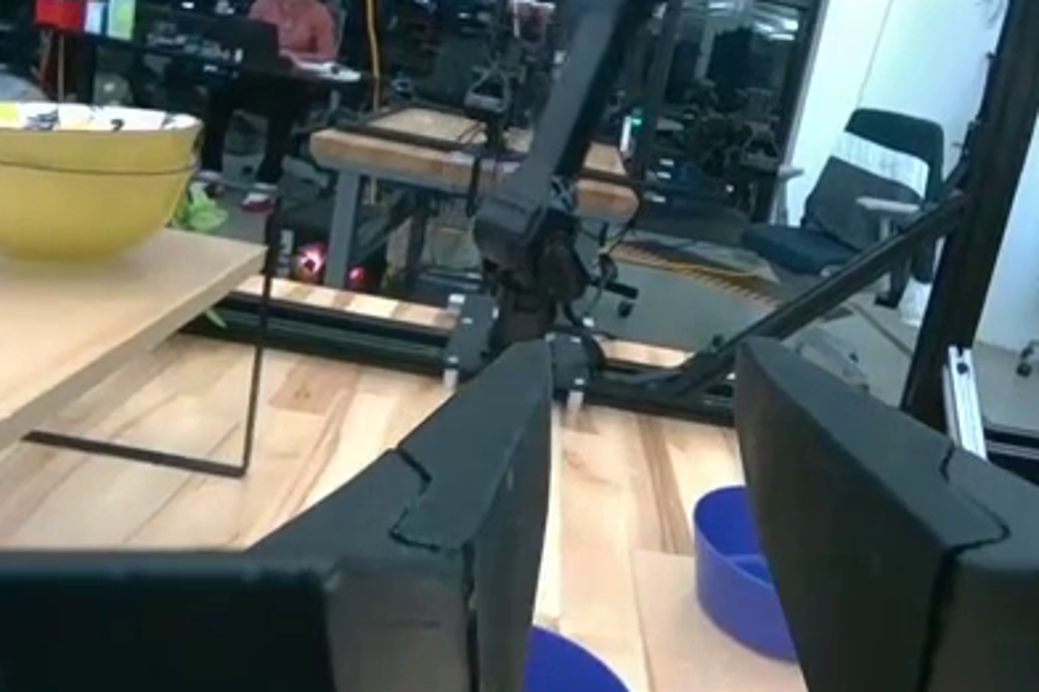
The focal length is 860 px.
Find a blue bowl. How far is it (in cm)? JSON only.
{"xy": [735, 581], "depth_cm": 47.4}
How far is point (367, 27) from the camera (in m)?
3.89
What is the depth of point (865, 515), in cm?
7.1
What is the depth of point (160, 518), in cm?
48.9
